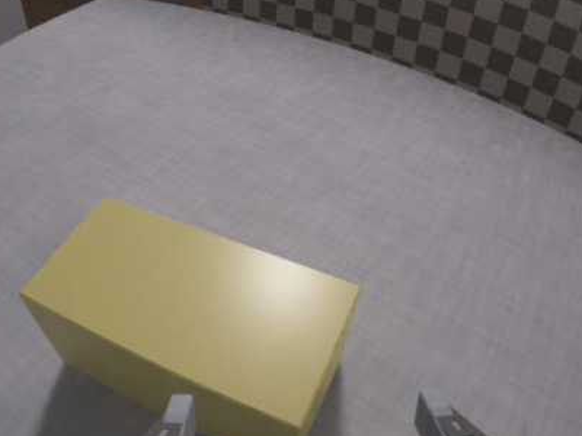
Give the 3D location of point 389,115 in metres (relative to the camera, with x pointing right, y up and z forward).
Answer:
(0.072, 0.076, 0.335)

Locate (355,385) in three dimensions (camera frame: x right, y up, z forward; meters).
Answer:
(0.028, -0.069, 0.185)

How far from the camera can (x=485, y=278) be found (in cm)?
23.1

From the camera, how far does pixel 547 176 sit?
0.300 meters

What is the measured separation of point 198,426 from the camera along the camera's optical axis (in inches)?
6.27

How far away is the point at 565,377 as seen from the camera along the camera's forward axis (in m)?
0.190

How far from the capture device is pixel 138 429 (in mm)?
165

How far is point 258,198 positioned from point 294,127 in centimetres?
7.6

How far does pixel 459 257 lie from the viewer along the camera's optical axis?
9.44 inches

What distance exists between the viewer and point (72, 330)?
0.146m

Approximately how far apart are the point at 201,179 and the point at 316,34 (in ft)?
1.487

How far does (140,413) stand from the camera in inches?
6.70
